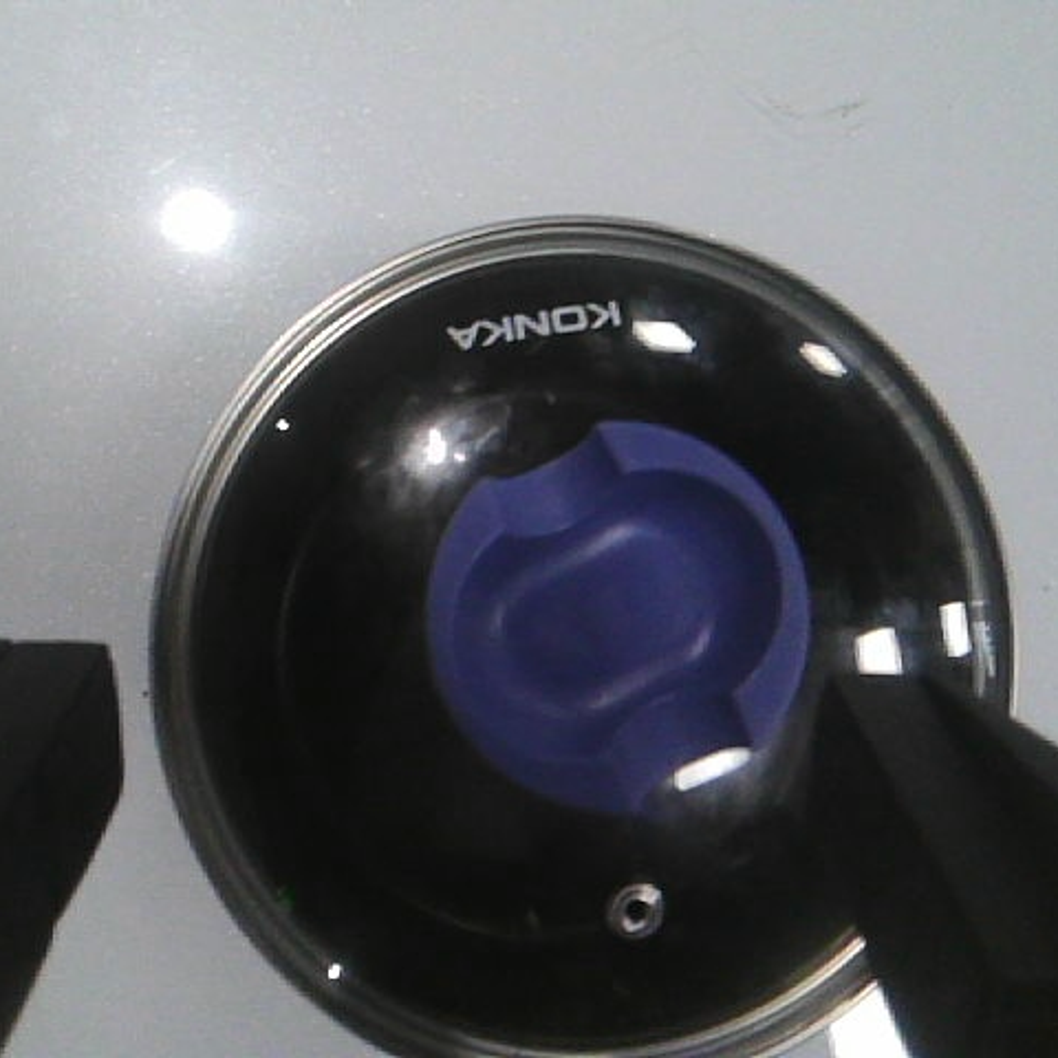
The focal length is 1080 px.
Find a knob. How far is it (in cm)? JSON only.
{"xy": [624, 624], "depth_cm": 17.4}
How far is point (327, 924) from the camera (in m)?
0.209
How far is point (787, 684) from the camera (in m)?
0.168
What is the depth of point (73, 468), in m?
0.316
